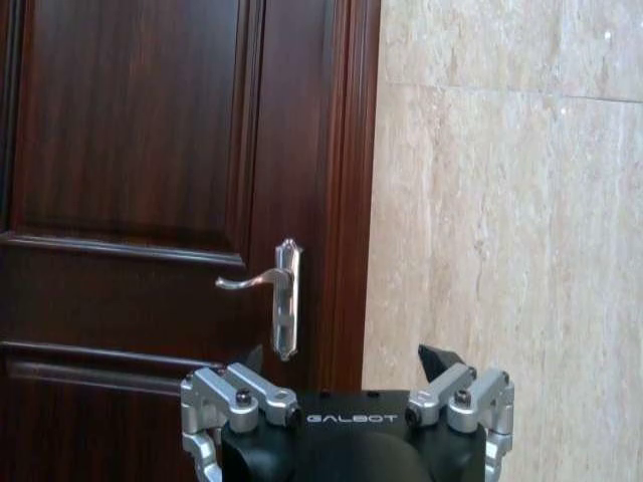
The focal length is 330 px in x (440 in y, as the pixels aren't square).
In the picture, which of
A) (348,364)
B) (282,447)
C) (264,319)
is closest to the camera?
(282,447)

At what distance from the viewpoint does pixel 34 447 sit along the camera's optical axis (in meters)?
0.56

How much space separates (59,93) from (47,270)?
23.4cm

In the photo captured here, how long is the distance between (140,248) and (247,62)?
0.30 metres

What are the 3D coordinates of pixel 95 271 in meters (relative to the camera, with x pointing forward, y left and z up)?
(0.555, 0.397, -0.035)

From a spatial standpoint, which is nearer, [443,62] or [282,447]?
[282,447]

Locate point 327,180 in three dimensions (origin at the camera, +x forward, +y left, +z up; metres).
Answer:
(0.440, -0.002, 0.066)

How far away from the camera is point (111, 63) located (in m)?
0.56

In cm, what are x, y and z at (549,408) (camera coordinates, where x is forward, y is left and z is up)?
(43.2, -30.1, -16.5)

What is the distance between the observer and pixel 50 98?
565 millimetres

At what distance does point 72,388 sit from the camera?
0.55 m

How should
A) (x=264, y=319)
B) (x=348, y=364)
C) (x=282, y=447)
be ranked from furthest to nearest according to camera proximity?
(x=264, y=319), (x=348, y=364), (x=282, y=447)

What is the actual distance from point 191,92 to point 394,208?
0.38 m

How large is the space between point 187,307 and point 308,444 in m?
0.49

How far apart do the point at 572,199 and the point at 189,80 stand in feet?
1.99

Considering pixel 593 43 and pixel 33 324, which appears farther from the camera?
pixel 33 324

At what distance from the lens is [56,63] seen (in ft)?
1.86

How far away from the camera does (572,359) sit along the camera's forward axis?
1.418ft

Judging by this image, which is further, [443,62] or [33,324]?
[33,324]

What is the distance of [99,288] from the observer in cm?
55.4

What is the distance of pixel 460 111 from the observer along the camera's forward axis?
1.454ft

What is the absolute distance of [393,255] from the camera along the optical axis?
442 millimetres

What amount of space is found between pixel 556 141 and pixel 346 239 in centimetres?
30.5
